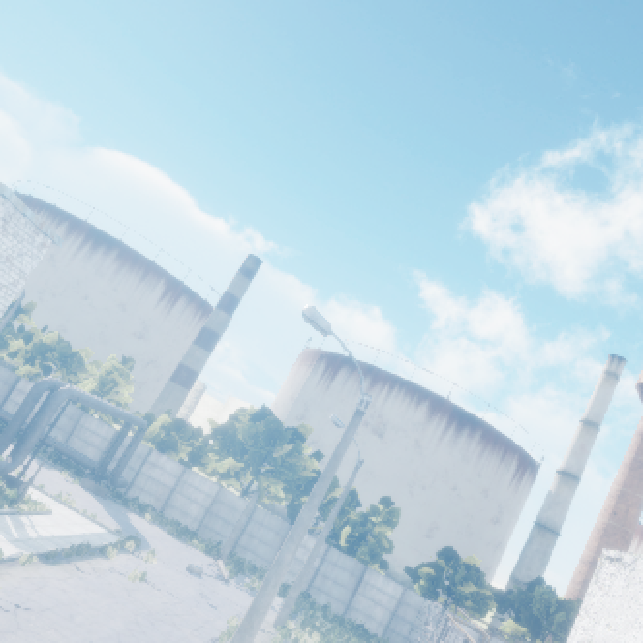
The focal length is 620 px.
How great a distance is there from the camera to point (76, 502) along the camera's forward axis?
111 feet

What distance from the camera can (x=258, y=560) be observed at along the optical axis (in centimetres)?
4222

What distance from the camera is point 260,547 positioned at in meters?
42.4

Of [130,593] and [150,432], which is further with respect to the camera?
[150,432]

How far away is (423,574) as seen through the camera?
43.3 metres

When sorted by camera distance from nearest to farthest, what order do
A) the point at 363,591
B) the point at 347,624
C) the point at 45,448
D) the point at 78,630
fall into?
the point at 78,630
the point at 347,624
the point at 363,591
the point at 45,448

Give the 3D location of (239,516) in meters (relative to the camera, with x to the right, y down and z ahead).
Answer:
(-5.66, 13.77, 43.11)

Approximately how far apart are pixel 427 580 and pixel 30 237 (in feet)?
108

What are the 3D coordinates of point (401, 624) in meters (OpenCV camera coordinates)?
(5.45, 20.39, 40.47)

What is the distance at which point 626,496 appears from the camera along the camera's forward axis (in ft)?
237

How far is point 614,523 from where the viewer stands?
71.4m

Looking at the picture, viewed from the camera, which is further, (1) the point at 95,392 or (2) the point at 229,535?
(1) the point at 95,392

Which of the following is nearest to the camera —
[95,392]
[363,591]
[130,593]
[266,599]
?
[266,599]

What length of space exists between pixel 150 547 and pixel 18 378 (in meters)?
21.3

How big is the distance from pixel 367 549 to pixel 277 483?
811 cm

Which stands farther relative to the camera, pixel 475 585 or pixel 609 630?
pixel 475 585

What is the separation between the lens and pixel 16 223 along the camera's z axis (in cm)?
2816

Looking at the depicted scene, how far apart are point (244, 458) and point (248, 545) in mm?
7044

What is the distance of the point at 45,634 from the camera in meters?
16.2

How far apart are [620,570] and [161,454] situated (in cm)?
3872

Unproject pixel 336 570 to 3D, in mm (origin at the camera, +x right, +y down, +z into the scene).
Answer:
(1082, 17179, 41771)

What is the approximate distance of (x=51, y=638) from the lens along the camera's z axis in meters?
16.1

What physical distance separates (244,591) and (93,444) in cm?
1787
